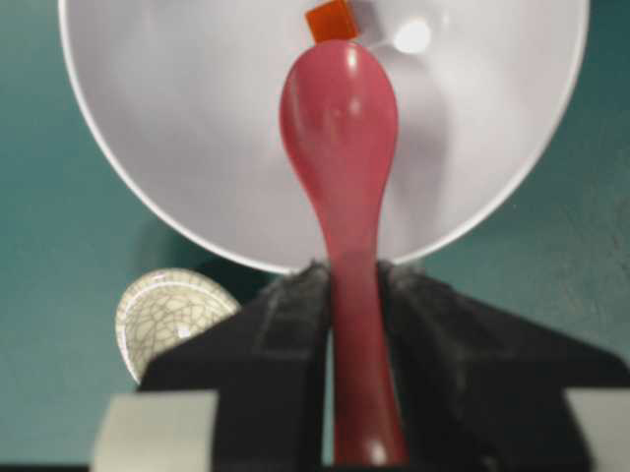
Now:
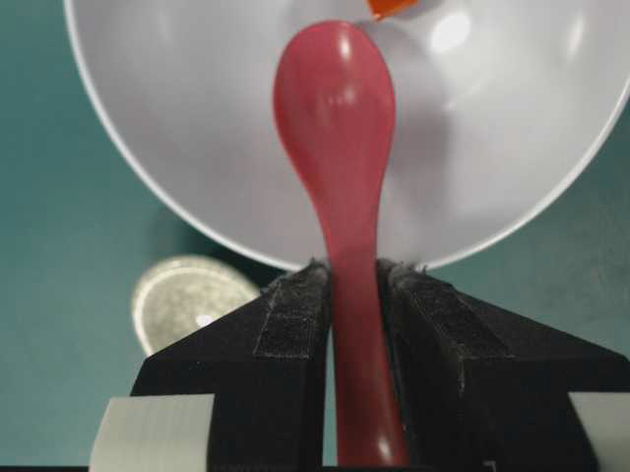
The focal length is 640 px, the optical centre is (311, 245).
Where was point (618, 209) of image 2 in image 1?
[581, 224]
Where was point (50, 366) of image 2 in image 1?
[33, 385]
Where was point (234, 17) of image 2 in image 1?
[218, 38]
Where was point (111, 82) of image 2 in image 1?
[100, 90]
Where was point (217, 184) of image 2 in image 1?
[197, 189]
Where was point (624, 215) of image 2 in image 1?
[587, 230]
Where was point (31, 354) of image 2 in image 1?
[15, 372]
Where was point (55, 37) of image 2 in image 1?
[50, 60]
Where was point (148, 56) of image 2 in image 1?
[135, 69]
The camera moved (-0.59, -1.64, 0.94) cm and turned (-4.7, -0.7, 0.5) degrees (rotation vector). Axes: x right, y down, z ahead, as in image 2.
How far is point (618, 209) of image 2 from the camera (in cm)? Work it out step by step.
Match in image 1: (581, 224)
Lens distortion: small
With the camera's turn undone = (581, 224) rotated by (4.7, 0.7, -0.5) degrees = (592, 169)
Shift in y = 169 − 209 = -40 px
Pixels from centre = 169 − 245 = -76 px
Depth = (focal length × move down − pixels from centre × move ahead) ÷ shift = (640 × (-1.64) − (-76) × 0.94) ÷ (-40) = (-1049.6 − (-71.44)) ÷ (-40) = -978.16 ÷ (-40) = 24.5 cm
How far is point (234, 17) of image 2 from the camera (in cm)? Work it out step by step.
Match in image 1: (218, 38)
Lens distortion: small
With the camera's turn undone = (218, 38) rotated by (4.7, 0.7, -0.5) degrees = (221, -20)
Shift in y = -20 − 17 = -37 px
Pixels from centre = -20 − 245 = -265 px
Depth = (focal length × move down − pixels from centre × move ahead) ÷ shift = (640 × (-1.64) − (-265) × 0.94) ÷ (-37) = (-1049.6 − (-249.1)) ÷ (-37) = -800.5 ÷ (-37) = 21.6 cm
